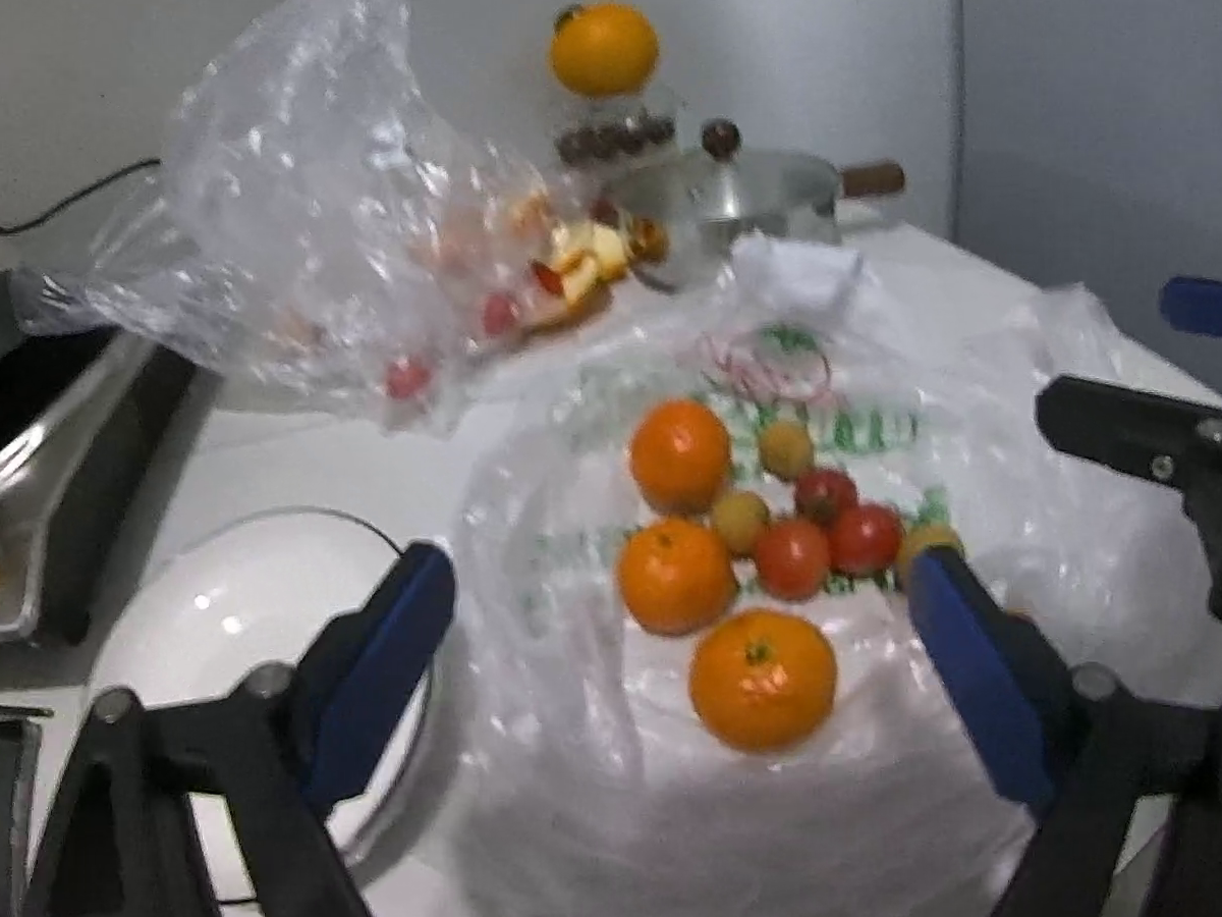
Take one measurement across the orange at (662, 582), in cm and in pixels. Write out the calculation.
Real size ≈ 3.9 cm
Edge pixels: (623, 601), (727, 551)
Size in pixels = √((727 − 623)² + (601 − 551)²) = 115 px
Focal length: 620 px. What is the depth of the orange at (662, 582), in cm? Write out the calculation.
Depth = focal length × real size ÷ size in pixels = 620 × 3.9 ÷ 115 = 21.0 cm
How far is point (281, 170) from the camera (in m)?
0.28
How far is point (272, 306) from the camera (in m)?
0.32
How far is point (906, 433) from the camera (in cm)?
28.0
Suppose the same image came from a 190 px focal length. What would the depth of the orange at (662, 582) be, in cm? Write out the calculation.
Depth = focal length × real size ÷ size in pixels = 190 × 3.9 ÷ 115 = 6.4 cm
